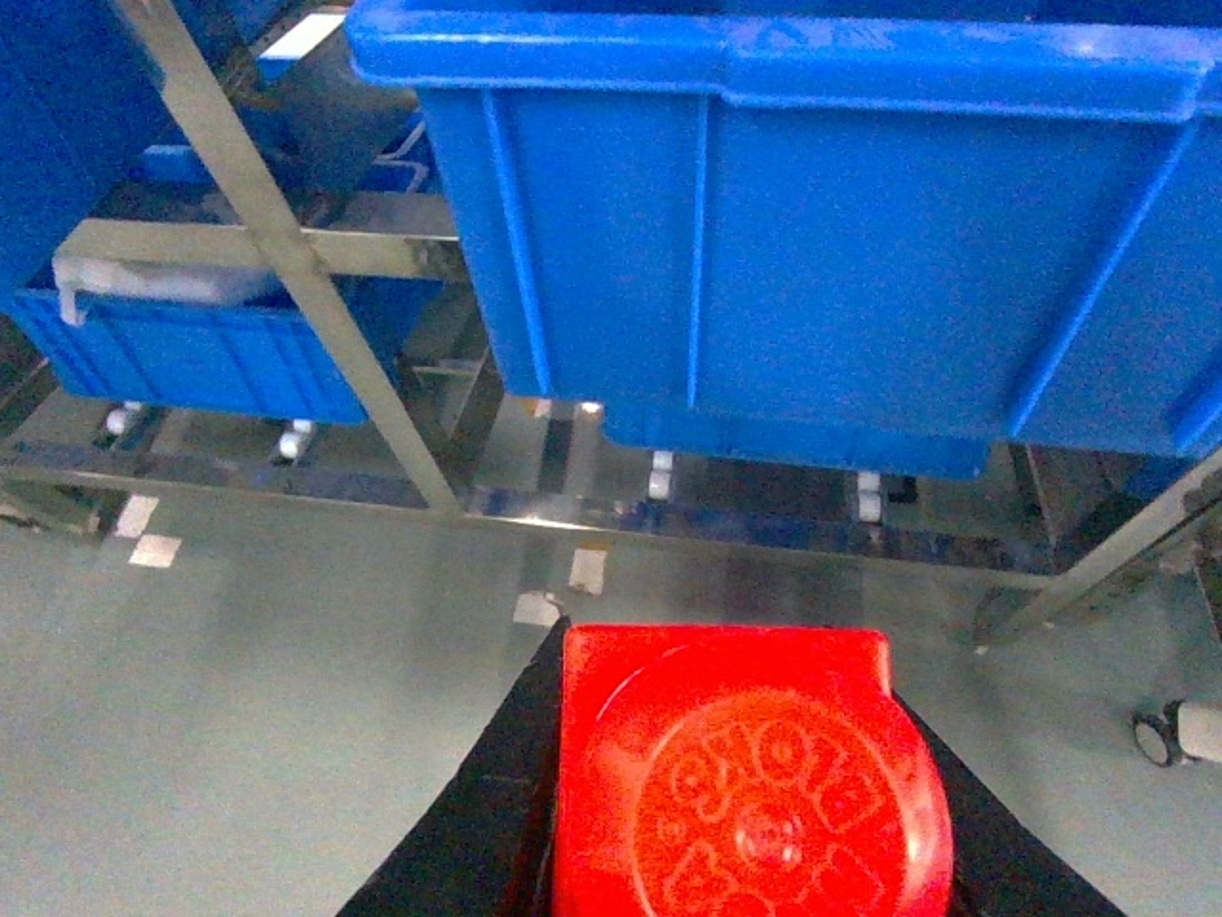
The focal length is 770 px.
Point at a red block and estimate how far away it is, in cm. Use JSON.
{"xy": [749, 774], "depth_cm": 6.5}
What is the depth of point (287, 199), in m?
0.445
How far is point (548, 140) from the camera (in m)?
0.239
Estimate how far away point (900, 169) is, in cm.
22.9
